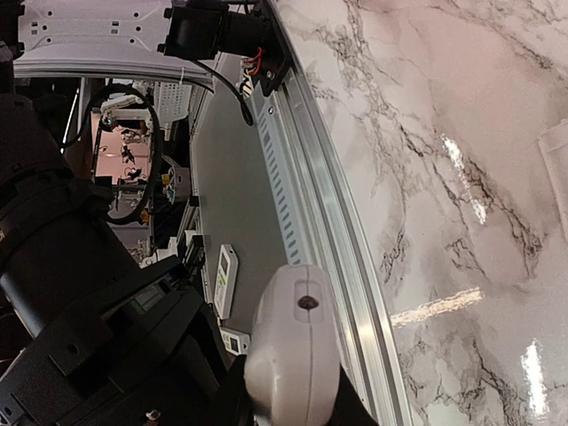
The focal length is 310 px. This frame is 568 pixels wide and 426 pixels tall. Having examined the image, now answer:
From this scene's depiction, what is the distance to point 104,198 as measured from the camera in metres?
0.111

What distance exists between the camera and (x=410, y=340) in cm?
18.6

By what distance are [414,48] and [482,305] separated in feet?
0.571

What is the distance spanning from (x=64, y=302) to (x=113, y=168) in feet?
12.541

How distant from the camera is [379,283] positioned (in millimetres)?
218

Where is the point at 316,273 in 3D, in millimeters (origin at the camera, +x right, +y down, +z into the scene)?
(11, 18, 86)

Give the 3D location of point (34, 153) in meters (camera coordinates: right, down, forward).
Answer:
(-0.098, -0.023, 0.095)

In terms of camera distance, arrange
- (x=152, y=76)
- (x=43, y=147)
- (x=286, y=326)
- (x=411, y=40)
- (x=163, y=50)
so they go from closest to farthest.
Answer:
(x=286, y=326)
(x=43, y=147)
(x=411, y=40)
(x=163, y=50)
(x=152, y=76)

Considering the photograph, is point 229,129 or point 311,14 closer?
point 311,14

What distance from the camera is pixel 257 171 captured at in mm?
422

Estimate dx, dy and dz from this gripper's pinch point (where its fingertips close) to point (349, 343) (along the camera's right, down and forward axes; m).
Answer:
(0.061, 0.065, 0.151)

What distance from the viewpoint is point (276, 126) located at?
0.370 meters

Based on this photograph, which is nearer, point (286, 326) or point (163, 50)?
point (286, 326)

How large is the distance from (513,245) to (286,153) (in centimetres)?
26.1

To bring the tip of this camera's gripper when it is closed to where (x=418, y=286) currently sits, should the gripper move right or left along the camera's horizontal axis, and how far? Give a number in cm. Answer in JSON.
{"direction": "right", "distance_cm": 9.2}

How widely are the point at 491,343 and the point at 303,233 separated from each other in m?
0.211

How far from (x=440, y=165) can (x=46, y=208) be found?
0.668 ft

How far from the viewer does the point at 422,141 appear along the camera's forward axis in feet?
0.600

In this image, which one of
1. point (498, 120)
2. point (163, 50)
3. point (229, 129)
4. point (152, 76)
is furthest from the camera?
point (152, 76)

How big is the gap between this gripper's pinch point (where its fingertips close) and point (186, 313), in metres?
0.040

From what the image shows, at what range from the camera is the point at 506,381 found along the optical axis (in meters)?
0.118

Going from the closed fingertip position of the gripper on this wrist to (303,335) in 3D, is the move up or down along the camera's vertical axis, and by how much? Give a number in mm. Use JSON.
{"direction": "up", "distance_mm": 23}

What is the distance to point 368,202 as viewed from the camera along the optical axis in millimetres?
231

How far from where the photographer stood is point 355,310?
24.1 centimetres

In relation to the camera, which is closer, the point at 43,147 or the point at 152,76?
the point at 43,147

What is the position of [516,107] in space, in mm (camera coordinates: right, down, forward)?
(127, -55, 122)

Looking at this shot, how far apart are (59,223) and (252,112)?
1.269 feet
